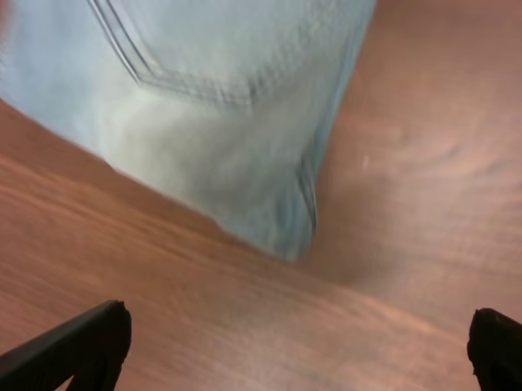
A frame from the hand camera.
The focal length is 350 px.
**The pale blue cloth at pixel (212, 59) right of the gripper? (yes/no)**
no

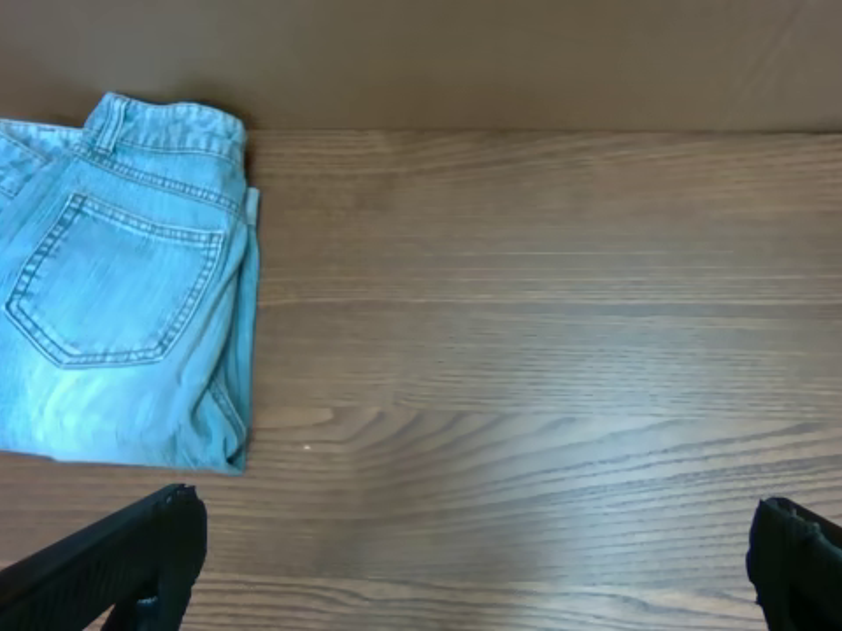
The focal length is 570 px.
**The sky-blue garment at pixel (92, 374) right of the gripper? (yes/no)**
no

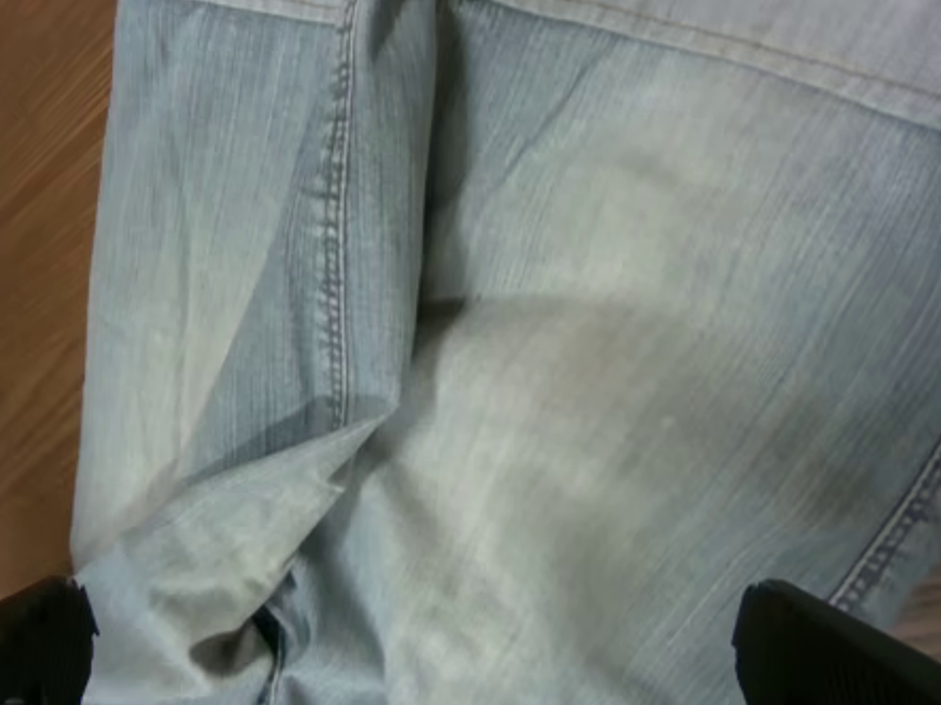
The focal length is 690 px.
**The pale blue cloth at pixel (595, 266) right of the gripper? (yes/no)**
yes

